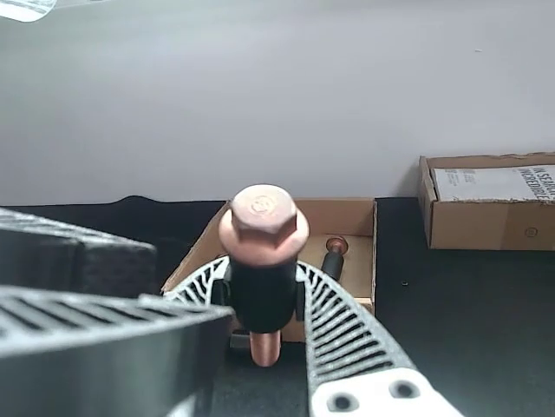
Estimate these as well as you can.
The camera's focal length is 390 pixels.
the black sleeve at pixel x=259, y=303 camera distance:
4 inches
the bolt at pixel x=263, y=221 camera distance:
4 inches
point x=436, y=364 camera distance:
10 inches
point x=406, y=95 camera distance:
17 inches
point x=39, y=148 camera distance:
22 inches
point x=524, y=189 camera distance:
15 inches
